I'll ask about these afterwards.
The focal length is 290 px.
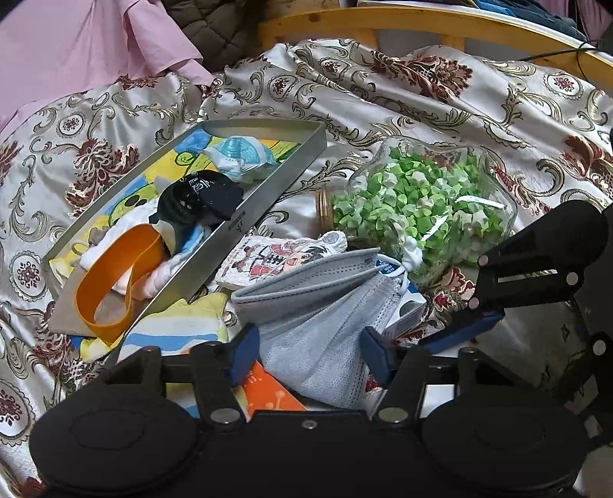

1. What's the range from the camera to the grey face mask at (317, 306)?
16.4 centimetres
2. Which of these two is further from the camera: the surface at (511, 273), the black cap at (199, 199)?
the black cap at (199, 199)
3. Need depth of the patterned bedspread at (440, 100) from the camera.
32.1 centimetres
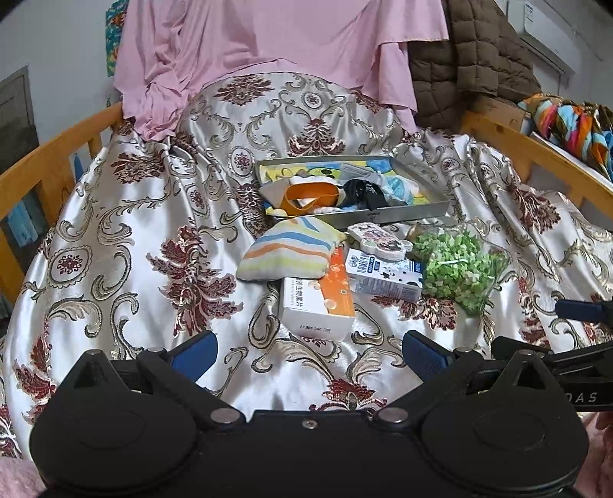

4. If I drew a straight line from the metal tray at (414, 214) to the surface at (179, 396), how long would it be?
51.7 centimetres
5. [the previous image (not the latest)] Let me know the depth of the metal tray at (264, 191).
26.9 centimetres
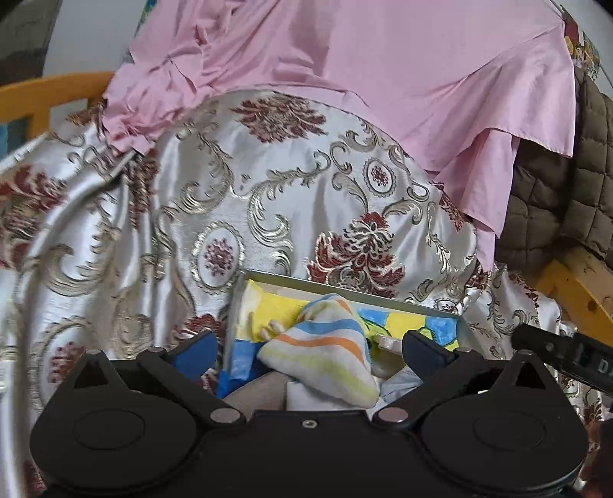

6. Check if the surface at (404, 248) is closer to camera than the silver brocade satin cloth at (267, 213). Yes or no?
no
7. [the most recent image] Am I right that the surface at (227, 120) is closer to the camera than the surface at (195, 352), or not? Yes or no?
no
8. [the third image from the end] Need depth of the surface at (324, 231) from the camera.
22.9 centimetres
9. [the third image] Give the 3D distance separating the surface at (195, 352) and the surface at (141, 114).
52.8 centimetres
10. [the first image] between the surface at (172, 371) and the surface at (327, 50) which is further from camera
the surface at (327, 50)
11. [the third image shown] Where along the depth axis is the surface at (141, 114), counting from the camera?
42.4 centimetres
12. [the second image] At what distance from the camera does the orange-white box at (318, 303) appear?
29.5 centimetres
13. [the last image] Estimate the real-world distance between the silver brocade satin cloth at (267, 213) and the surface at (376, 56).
63.6 centimetres
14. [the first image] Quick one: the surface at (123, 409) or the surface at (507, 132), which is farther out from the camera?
the surface at (507, 132)
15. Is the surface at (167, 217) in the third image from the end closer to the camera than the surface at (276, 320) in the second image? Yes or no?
yes
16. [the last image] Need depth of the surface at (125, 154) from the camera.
34.8 centimetres
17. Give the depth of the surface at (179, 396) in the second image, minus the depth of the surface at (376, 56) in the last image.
-56.8 centimetres
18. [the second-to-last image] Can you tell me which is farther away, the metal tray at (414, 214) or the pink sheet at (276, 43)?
the pink sheet
